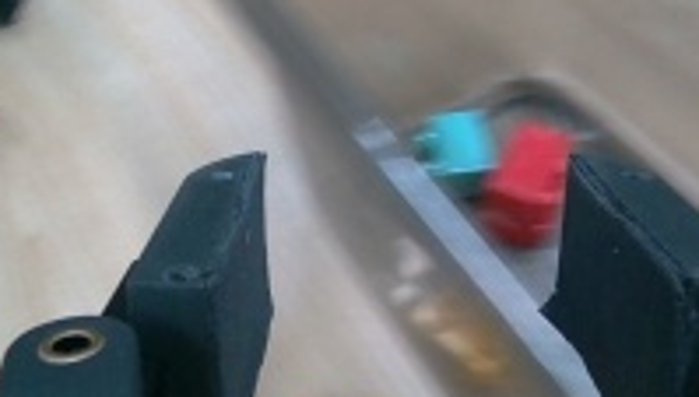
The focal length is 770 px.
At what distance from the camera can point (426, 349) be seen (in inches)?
10.37

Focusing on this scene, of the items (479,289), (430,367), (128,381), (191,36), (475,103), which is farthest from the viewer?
(191,36)

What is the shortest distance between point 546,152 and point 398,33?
0.073m

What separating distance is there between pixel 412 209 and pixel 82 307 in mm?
183

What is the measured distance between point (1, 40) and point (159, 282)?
1.141 ft

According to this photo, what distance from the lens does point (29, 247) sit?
29.9 centimetres

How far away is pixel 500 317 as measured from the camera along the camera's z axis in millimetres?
127

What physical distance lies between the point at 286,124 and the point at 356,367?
0.115 meters

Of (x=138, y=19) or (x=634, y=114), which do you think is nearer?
(x=634, y=114)

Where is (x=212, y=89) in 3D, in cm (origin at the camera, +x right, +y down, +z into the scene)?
(-6.2, -4.9, 34.3)

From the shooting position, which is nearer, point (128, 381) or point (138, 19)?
point (128, 381)

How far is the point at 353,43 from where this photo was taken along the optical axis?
280 millimetres

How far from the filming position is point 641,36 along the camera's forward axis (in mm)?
287

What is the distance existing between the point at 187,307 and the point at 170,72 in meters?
0.296

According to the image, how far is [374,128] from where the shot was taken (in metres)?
0.153

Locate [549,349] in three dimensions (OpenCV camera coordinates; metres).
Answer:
(0.028, 0.021, 0.107)

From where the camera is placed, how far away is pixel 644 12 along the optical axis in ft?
0.919

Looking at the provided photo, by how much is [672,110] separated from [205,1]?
22.5 centimetres

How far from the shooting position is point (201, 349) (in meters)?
0.073

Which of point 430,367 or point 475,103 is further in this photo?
point 475,103

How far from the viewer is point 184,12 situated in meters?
0.376

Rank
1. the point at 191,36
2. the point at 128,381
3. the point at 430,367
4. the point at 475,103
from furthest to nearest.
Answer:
1. the point at 191,36
2. the point at 475,103
3. the point at 430,367
4. the point at 128,381

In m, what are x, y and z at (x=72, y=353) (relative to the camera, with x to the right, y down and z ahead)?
(-0.024, 0.013, 0.067)
